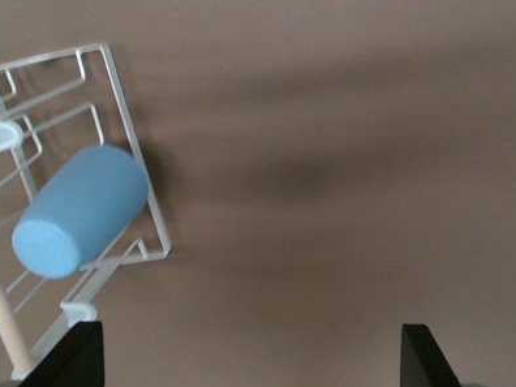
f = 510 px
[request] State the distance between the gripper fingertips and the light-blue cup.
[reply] 11.1 inches
